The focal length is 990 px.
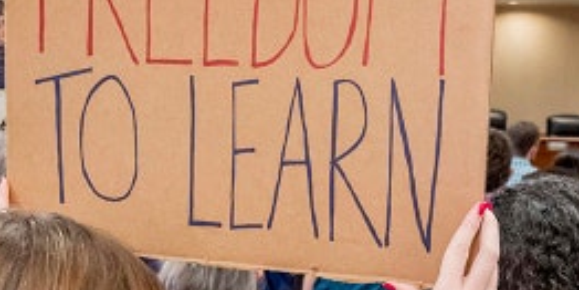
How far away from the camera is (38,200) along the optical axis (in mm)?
1047

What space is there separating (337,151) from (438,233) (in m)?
0.12

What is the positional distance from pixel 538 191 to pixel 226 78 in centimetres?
79

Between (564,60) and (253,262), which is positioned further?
(564,60)

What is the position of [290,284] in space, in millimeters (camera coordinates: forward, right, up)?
(2945, 4, -412)

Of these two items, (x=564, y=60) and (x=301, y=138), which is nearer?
(x=301, y=138)

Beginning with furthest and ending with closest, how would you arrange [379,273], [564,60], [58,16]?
1. [564,60]
2. [58,16]
3. [379,273]

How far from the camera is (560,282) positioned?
1.48m

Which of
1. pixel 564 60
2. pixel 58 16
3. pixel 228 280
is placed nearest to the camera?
pixel 58 16

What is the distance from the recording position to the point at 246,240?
0.94 metres

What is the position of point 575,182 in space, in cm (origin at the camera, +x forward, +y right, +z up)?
(165, 49, -6)

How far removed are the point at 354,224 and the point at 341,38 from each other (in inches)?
6.5

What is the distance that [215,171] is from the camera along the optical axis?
3.14 ft

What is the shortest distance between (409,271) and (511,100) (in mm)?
12655

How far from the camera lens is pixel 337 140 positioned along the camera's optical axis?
0.90 meters

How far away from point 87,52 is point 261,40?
190 millimetres

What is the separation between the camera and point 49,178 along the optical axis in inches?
40.9

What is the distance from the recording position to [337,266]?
896mm

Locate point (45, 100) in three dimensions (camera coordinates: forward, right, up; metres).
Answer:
(1.04, -0.24, 0.04)

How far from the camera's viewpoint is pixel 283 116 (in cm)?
93

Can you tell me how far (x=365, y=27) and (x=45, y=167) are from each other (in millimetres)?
370

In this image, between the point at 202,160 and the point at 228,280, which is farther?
the point at 228,280

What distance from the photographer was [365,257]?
880 mm
